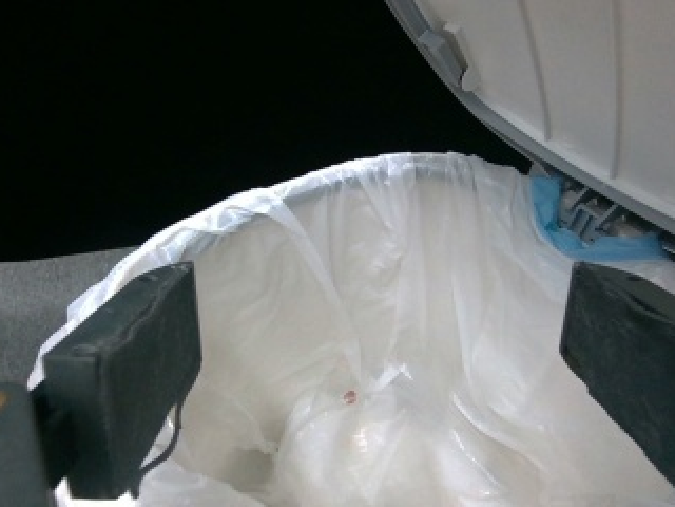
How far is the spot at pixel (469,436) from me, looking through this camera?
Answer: 29.3 centimeters
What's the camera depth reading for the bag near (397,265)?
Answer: 26.8 centimeters
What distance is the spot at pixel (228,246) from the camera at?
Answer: 20.2 centimeters
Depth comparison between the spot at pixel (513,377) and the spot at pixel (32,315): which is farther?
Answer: the spot at pixel (32,315)
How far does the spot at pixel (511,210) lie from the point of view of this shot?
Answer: 21.2 centimeters
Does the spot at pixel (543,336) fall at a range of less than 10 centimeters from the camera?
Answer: no
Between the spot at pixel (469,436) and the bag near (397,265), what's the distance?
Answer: 12.4 centimeters
